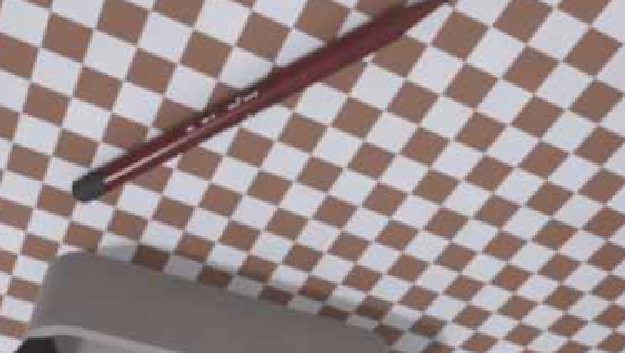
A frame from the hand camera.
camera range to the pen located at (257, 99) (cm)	20.3
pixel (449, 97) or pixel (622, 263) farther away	pixel (622, 263)
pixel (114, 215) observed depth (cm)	23.8
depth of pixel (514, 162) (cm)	22.7
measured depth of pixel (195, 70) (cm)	20.5
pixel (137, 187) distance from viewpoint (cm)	23.1
